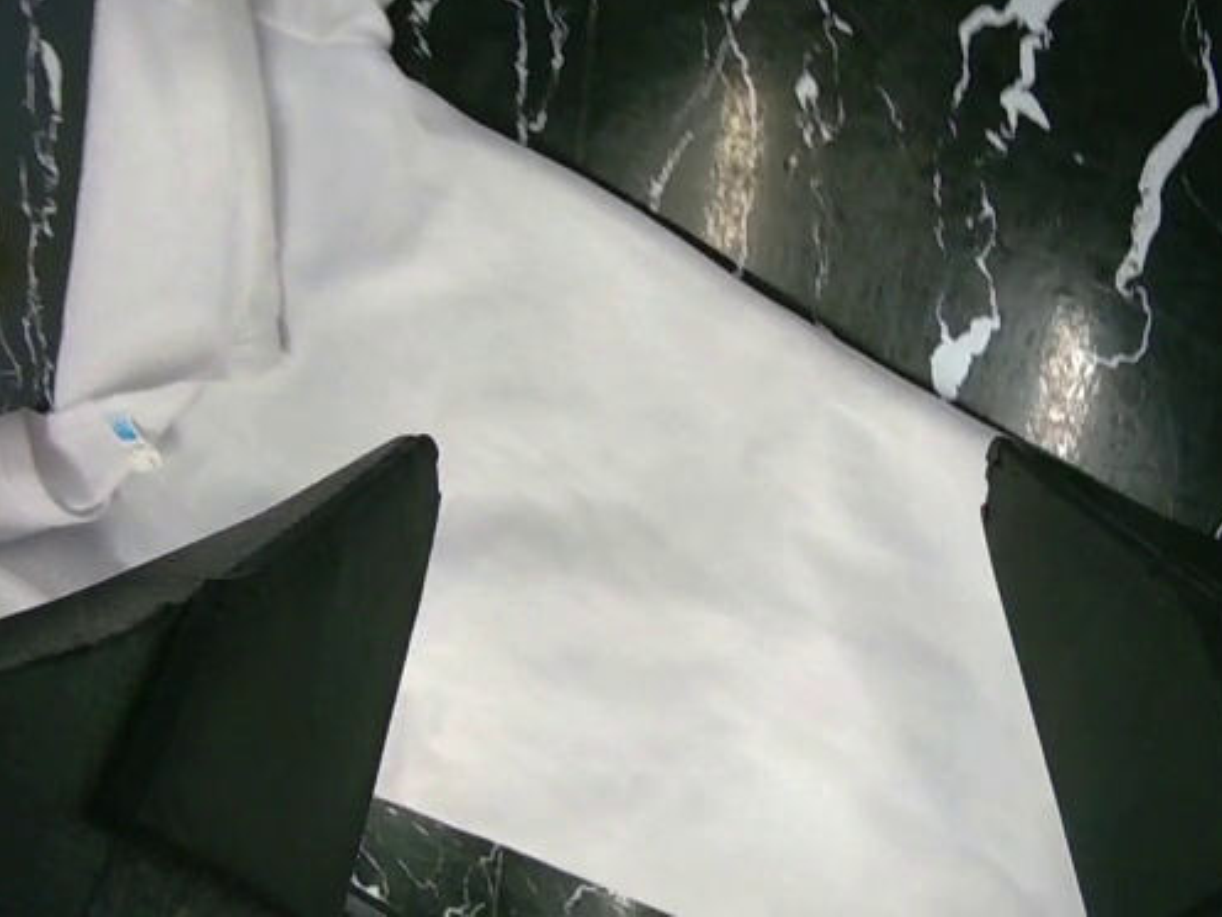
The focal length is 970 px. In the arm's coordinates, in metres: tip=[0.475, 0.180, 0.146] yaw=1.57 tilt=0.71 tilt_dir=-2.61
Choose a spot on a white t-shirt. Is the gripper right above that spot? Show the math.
White t-shirt: pixel (713, 681)
Where the gripper would land: (902, 282)
Gap right in the picture ≈ -0.062 m
Gap up in the picture ≈ -0.149 m
Picture right, in the arm's axes = (cos(yaw), sin(yaw)) = (cos(1.57), sin(1.57)) = (0.001, 1.000)
Picture up, in the arm's axes = (-sin(yaw), cos(yaw)) = (-1.000, 0.001)
Move = gap right * picture right + gap up * picture up = -0.062 * (0.001, 1.000) + (-0.149) * (-1.000, 0.001) = (0.149, -0.062) m
Target = tip + move = (0.475, 0.180) + (0.149, -0.062) = (0.624, 0.118) m
Distance to move = sqrt(0.149^2 + (-0.062)^2) = 0.161 m
Lined up (within 0.02 m)? 0.161 >= 0.02, so no
